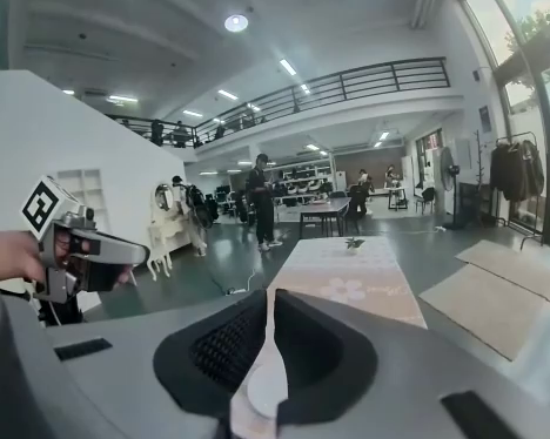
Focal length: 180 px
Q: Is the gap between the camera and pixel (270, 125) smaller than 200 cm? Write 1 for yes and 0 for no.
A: 0
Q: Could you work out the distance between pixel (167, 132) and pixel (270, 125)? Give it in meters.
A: 3.161 m.
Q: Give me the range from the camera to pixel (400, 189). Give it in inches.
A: 179.2 in.
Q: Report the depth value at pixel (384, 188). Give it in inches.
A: 182.1 in.
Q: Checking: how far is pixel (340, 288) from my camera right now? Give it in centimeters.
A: 67.7 cm.
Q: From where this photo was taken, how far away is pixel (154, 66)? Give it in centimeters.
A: 311.1 cm.
